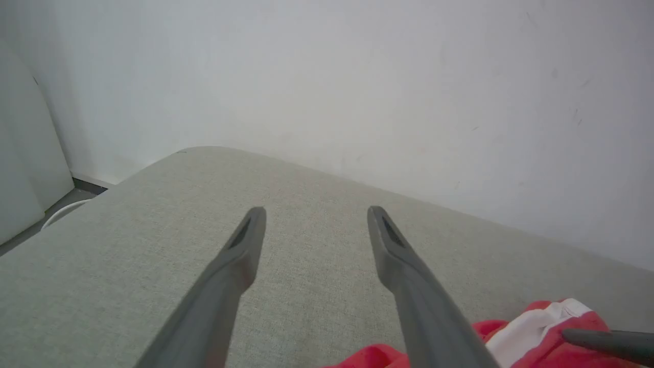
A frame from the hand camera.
Operator: Find the depth of the spot at (596, 204). A rough figure will do.
Robot: 528 mm.
Operator: Please estimate how far the garment at (532, 326) lies from the spot at (280, 29). A rough figure will do.
Robot: 553 mm.
Operator: Which is nearer in depth, the spot at (280, 29) or the garment at (532, 326)?
Robot: The garment at (532, 326).
Operator: Based on this photo, what's the distance between the spot at (207, 47) and the spot at (132, 177)? A rough figure will do.
Robot: 317 mm.
Operator: Depth ordering question: the spot at (132, 177) in front of the spot at (600, 254) relative to the camera?
Robot: Yes.
Operator: Can you tell how far the spot at (160, 71) is from the camera? A rough figure will do.
Robot: 565 mm.
Operator: How far back from the lens is the spot at (329, 122)? A rough figure will do.
Robot: 551 mm.
